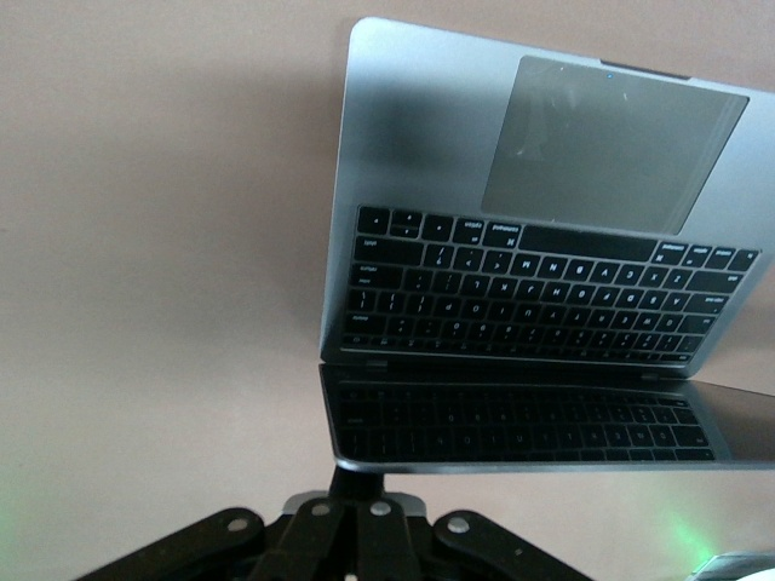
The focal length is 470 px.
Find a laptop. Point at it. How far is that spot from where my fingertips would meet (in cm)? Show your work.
Where the fingertips would meet: pixel (361, 473), depth ≈ 16.4 cm
Laptop: pixel (552, 233), depth ≈ 28.8 cm
Ahead = object depth − fingertip depth = 28.8 − 16.4 = 12.4 cm
Right of the fingertips ≈ 11.0 cm
Down from the fingertips ≈ -10.1 cm
Straight-line distance = √(ahead² + right² + down²) = √(12.4² + 11.0² + (-10.1)²) = 19.4 cm
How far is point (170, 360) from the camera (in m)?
0.314
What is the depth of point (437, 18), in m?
0.223
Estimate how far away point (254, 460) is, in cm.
37.8
